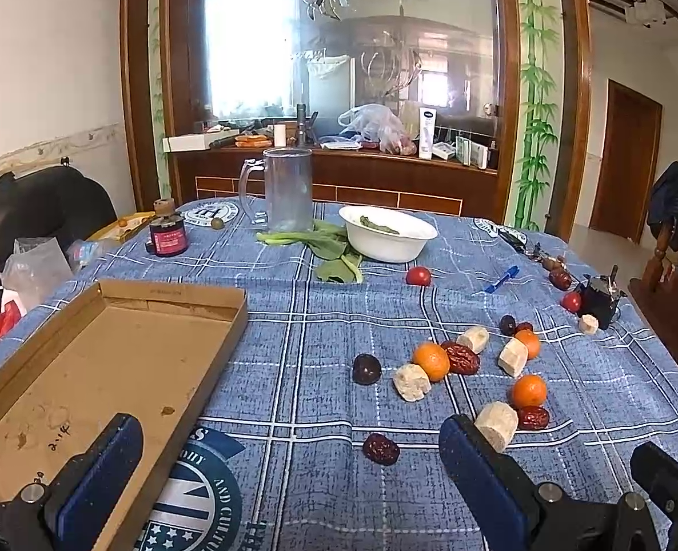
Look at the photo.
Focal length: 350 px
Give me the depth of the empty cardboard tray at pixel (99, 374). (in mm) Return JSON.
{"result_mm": 266}
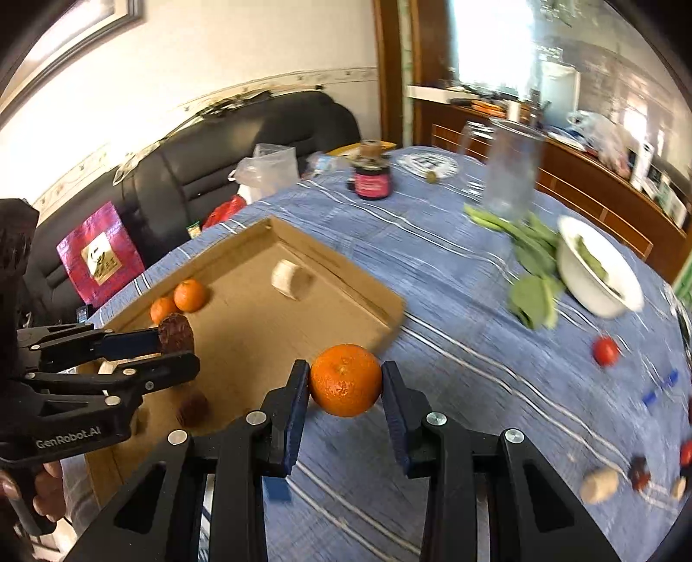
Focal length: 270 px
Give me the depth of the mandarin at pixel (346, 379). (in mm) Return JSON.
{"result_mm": 101}
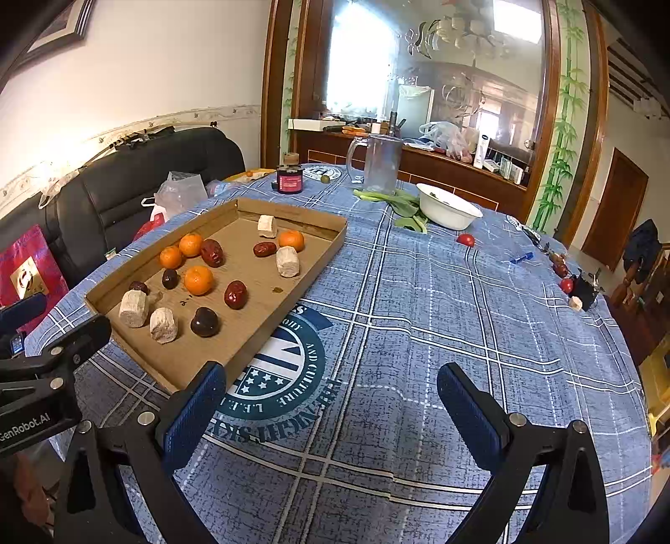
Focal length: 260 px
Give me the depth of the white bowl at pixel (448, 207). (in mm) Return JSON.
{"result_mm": 423}
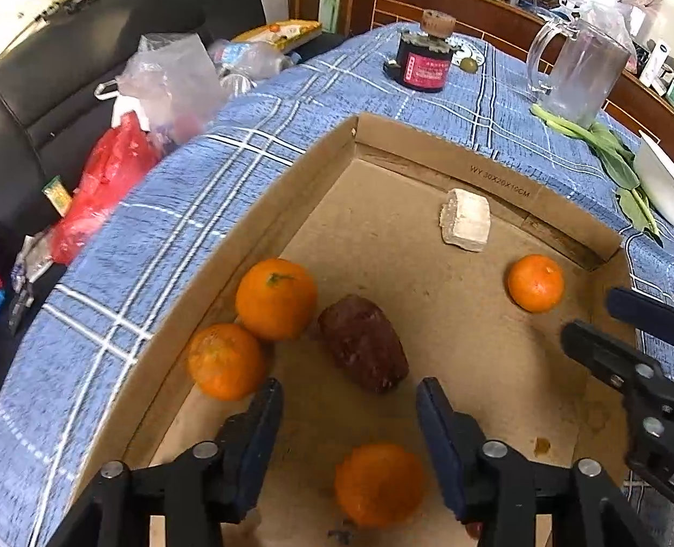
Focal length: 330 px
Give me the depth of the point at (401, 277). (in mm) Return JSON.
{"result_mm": 173}
